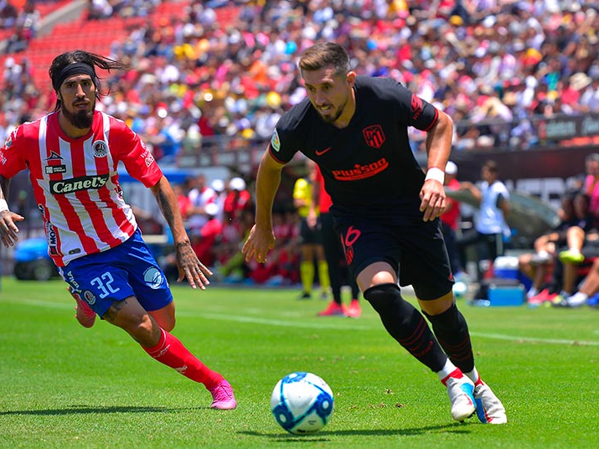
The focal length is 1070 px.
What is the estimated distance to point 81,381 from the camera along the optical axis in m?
8.15

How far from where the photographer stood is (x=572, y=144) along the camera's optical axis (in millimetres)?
17943

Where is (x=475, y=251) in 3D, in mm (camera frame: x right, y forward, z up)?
(3276, 19941, -507)

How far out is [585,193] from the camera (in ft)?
54.2

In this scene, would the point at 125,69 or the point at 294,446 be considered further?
the point at 125,69

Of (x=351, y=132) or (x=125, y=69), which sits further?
(x=125, y=69)

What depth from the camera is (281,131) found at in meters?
5.91

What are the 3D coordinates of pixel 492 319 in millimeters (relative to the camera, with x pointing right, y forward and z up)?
(2489, 13831, -1228)

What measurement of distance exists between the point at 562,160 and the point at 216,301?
6.29m

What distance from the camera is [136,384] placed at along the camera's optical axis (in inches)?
314

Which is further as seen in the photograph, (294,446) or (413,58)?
(413,58)

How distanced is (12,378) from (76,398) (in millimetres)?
1326

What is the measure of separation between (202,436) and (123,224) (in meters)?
1.85

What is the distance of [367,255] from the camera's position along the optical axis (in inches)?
231

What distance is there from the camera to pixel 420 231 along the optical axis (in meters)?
5.97

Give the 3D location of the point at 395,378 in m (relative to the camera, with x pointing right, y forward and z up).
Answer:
(0.73, 8.10, -1.16)

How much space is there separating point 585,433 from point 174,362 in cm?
257

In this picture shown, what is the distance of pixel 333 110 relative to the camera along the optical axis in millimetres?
5762

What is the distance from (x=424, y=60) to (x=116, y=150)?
744 inches

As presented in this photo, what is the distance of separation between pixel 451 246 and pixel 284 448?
12436 millimetres

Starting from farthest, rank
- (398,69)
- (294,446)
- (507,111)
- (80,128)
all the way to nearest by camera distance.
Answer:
(398,69), (507,111), (80,128), (294,446)

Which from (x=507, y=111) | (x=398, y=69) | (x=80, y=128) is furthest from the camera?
(x=398, y=69)

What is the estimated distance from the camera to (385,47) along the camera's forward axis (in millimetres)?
26628
